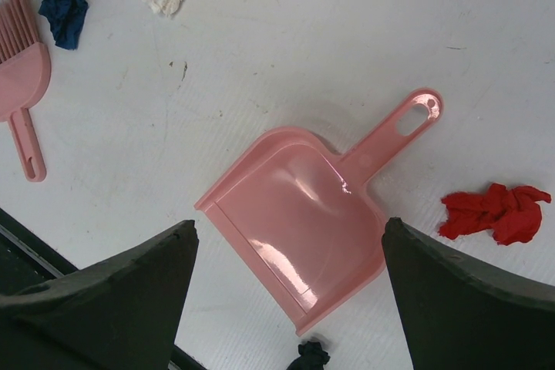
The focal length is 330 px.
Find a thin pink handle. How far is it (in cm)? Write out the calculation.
Position in the image: (21, 125)
Edges: (16, 111), (38, 181)
Apparent span = sqrt((38 - 16)**2 + (181 - 111)**2) = 73 px
Real span ~ 8.2 cm
Distance = focal length * real span / apparent span = 330 * 8.2 / 73 = 37.1 cm
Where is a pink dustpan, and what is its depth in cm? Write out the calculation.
Position in the image: (288, 206)
Edges: (247, 264), (441, 107)
Apparent span = sqrt((441 - 247)**2 + (264 - 107)**2) = 250 px
Real span ~ 19.9 cm
Distance = focal length * real span / apparent span = 330 * 19.9 / 250 = 26.3 cm
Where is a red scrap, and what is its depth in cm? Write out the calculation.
Position in the image: (504, 210)
Edges: (492, 236), (498, 183)
Apparent span = sqrt((498 - 492)**2 + (236 - 183)**2) = 53 px
Real span ~ 3.8 cm
Distance = focal length * real span / apparent span = 330 * 3.8 / 53 = 23.7 cm
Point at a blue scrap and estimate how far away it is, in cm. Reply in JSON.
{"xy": [66, 22], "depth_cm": 33.5}
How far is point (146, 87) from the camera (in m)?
0.320
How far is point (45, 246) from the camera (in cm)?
36.0
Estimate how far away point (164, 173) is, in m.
0.317
